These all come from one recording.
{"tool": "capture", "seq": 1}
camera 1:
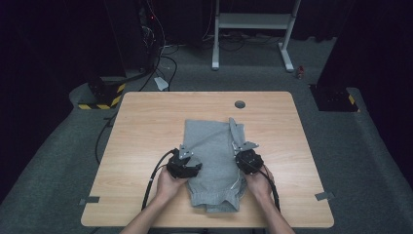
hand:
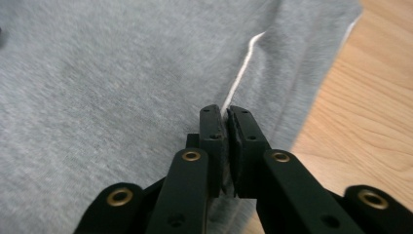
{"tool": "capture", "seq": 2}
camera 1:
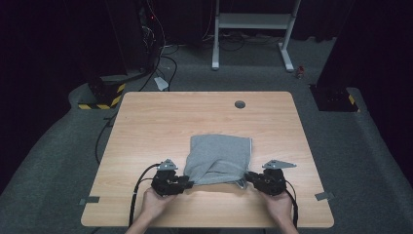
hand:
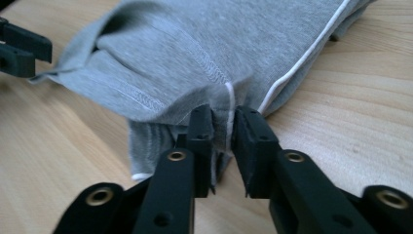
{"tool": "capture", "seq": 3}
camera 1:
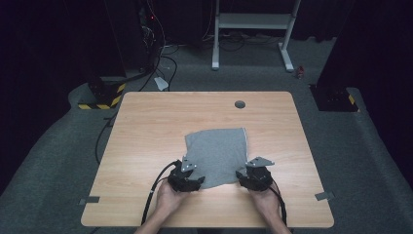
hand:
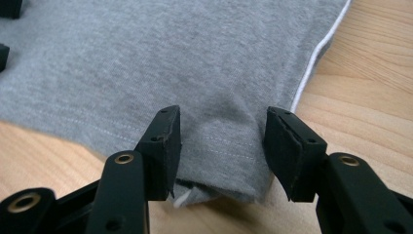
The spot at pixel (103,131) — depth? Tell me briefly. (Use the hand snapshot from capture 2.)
Somewhere near 0.174 meters.
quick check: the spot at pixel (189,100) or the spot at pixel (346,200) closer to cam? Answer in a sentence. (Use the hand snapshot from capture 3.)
It looks like the spot at pixel (346,200) is nearer.
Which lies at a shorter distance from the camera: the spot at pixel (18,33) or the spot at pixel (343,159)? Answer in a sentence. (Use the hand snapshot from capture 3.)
The closer one is the spot at pixel (343,159).
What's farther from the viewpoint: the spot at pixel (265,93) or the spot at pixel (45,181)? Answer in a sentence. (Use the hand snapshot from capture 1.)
I think the spot at pixel (265,93).
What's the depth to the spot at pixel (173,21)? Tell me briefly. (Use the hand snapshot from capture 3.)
Depth: 0.136 meters.
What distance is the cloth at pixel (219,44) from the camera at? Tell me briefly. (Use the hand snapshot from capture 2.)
0.142 meters from the camera.
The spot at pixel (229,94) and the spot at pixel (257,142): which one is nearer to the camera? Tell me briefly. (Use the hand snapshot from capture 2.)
Going with the spot at pixel (257,142).
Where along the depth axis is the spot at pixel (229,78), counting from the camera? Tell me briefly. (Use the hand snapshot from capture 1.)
About 0.122 meters.
